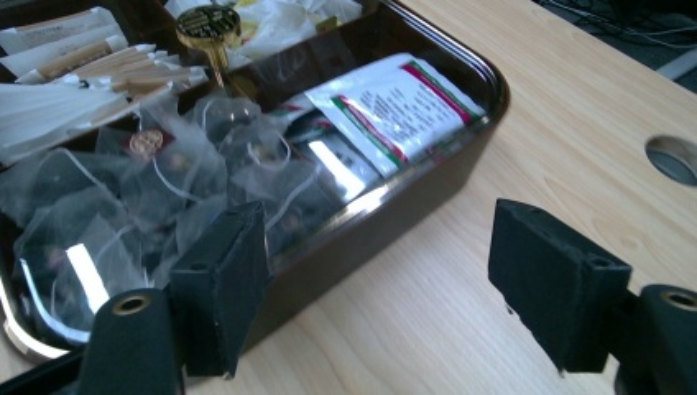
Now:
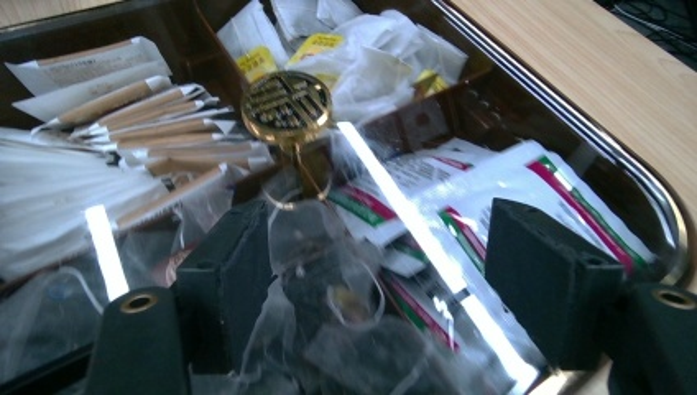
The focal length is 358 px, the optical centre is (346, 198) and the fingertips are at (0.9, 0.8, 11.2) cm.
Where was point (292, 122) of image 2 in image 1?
[212, 33]
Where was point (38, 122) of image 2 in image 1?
[19, 76]
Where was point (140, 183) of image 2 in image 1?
[106, 97]
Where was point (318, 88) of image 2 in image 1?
[230, 13]
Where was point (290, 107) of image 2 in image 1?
[210, 25]
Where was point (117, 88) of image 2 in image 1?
[82, 46]
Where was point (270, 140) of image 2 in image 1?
[197, 45]
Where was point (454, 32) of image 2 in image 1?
out of view
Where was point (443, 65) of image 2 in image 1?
[344, 13]
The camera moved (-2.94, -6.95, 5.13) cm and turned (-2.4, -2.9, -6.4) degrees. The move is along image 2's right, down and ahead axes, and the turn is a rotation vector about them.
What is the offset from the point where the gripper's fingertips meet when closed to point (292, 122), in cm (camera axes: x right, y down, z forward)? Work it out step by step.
Same point in image 1: (212, 33)
Lens distortion: small
Corrected for the turn = (212, 33) rotated by (2.4, 2.9, 6.4) degrees = (250, 4)
Shift in y = 4 − 122 = -118 px
Pixels from centre = 4 − 198 = -194 px
Depth = (focal length × move down − pixels from centre × move ahead) ÷ shift = (358 × (-6.95) − (-194) × 5.13) ÷ (-118) = (-2488.1 − (-995.22)) ÷ (-118) = -1492.88 ÷ (-118) = 12.7 cm
Right of the camera = (x − centre x) × depth ÷ focal length = (292 − 346) × 12.7 ÷ 358 = -1.9 cm
Down from the camera = (y − centre y) × depth ÷ focal length = (122 − 198) × 12.7 ÷ 358 = -2.7 cm
Offset = (right, down, depth) − fingertips = (-1.9, -2.7, 12.7) − (0.9, 0.8, 11.2) = (-2.8, -3.5, 1.5) cm
Between the fingers? no
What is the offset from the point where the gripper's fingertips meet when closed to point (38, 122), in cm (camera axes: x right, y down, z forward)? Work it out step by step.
Same point in image 1: (19, 76)
Lens distortion: small
Corrected for the turn = (19, 76) rotated by (2.4, 2.9, 6.4) degrees = (61, 31)
Shift in y = 31 − 122 = -91 px
Pixels from centre = 31 − 198 = -167 px
Depth = (focal length × move down − pixels from centre × move ahead) ÷ shift = (358 × (-6.95) − (-167) × 5.13) ÷ (-91) = (-2488.1 − (-856.71)) ÷ (-91) = -1631.39 ÷ (-91) = 17.9 cm
Right of the camera ≈ -15.6 cm
Down from the camera ≈ -3.8 cm
Offset = (right, down, depth) − fingertips = (-15.6, -3.8, 17.9) − (0.9, 0.8, 11.2) = (-16.5, -4.6, 6.7) cm
Between the fingers? no
